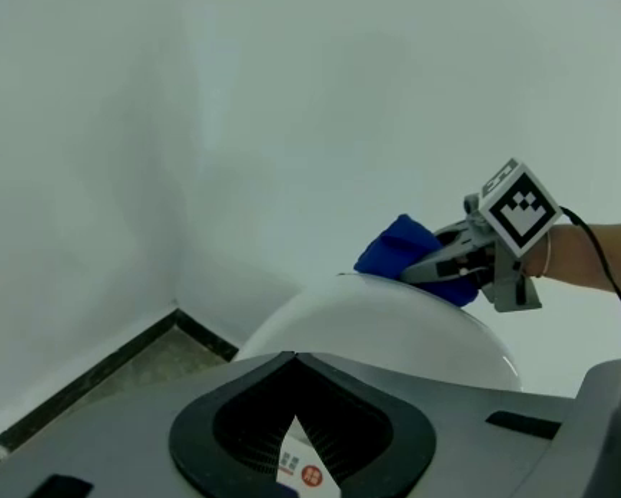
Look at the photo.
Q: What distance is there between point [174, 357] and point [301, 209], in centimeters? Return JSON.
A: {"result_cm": 63}
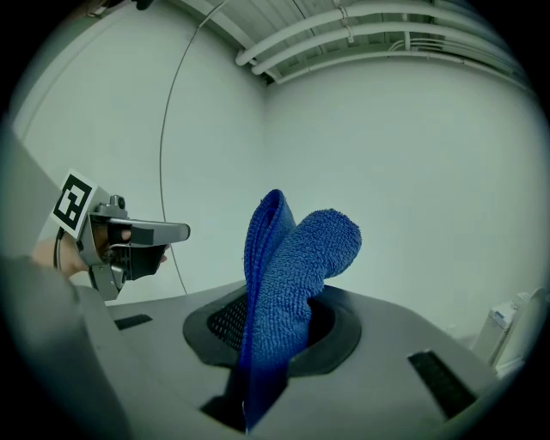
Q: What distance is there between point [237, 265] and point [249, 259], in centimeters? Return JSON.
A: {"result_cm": 84}
